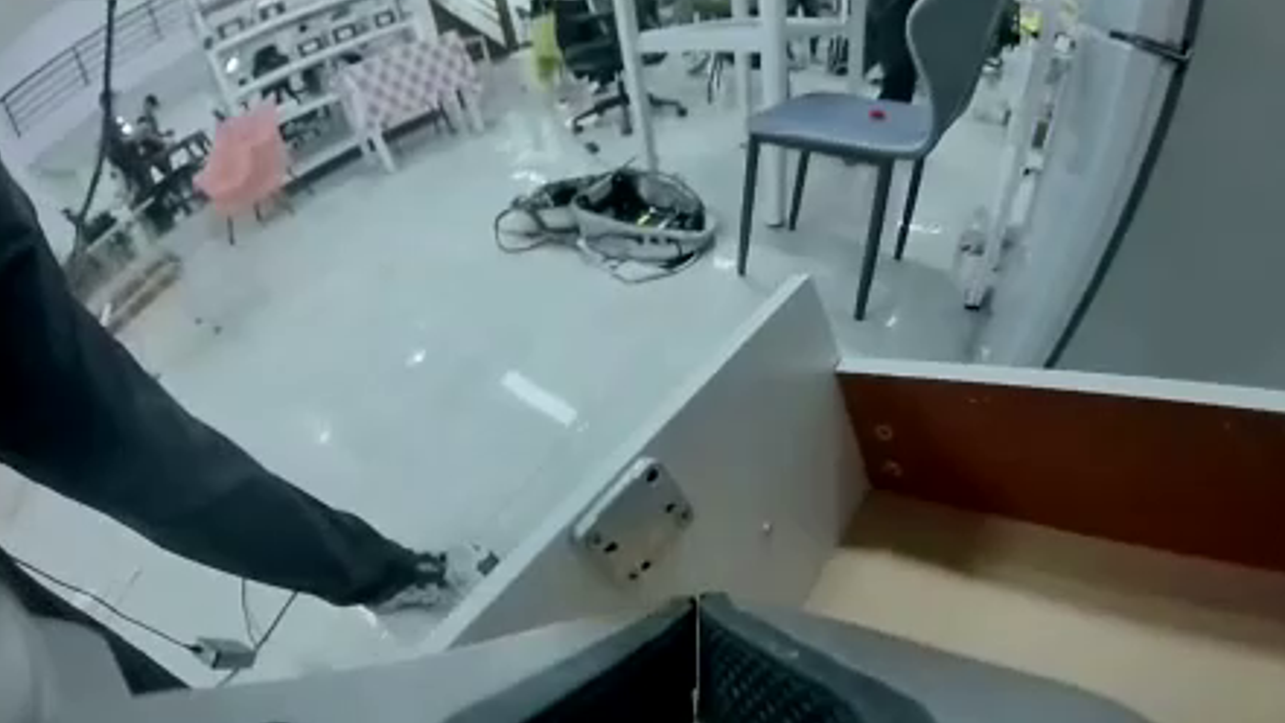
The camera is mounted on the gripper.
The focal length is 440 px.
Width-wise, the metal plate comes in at 4.2 cm.
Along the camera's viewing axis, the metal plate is 15.1 cm out.
